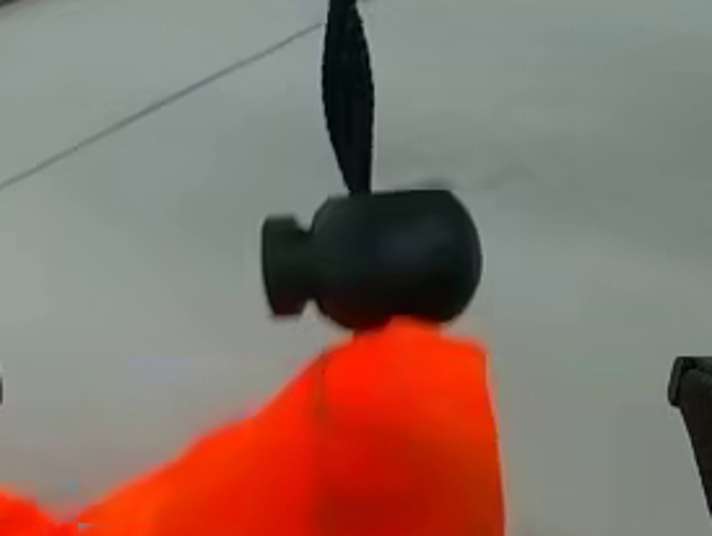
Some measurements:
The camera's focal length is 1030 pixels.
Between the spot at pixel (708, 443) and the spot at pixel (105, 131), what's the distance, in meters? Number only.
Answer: 0.259
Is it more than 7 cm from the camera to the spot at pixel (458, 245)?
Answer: yes
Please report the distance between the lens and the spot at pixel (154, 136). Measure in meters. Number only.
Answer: 0.321
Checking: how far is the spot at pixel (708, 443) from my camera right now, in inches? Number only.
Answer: 3.9
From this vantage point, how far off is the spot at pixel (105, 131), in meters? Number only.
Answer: 0.325
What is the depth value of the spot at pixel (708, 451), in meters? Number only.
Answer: 0.100
